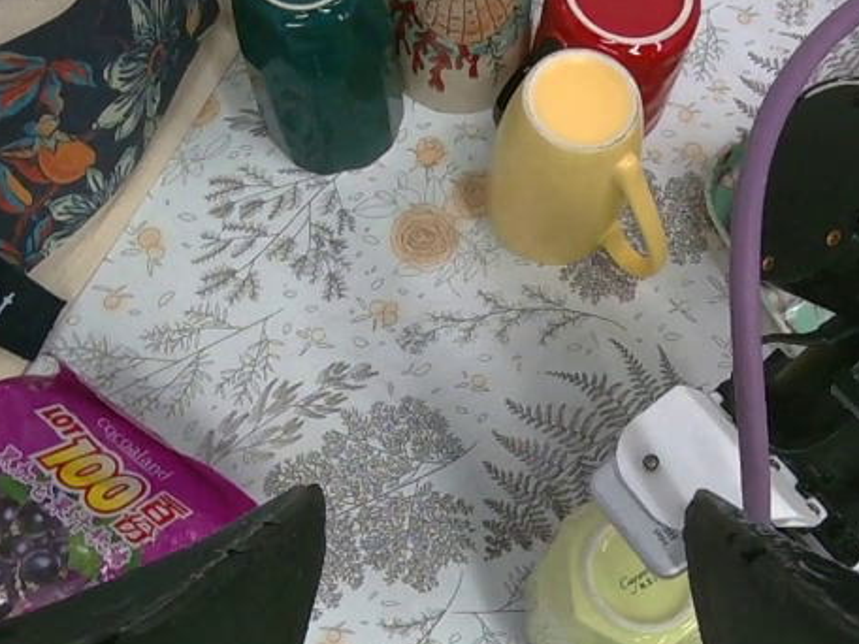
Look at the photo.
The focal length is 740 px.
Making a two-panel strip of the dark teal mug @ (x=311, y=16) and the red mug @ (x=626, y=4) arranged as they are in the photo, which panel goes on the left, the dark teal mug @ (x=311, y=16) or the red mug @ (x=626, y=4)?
the dark teal mug
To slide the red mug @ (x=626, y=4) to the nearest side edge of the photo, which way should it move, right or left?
right
